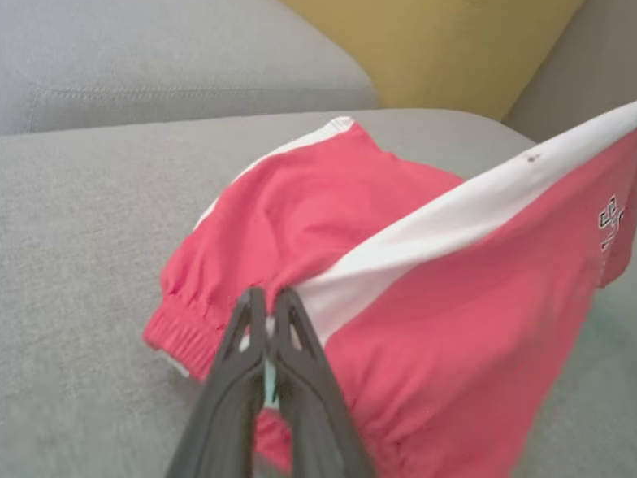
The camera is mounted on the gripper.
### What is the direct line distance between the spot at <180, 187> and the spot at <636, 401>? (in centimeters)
32.4cm

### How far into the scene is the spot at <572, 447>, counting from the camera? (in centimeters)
21.7cm

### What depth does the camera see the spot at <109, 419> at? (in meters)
0.143m

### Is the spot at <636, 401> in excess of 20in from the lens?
no

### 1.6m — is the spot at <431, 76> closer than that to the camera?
yes

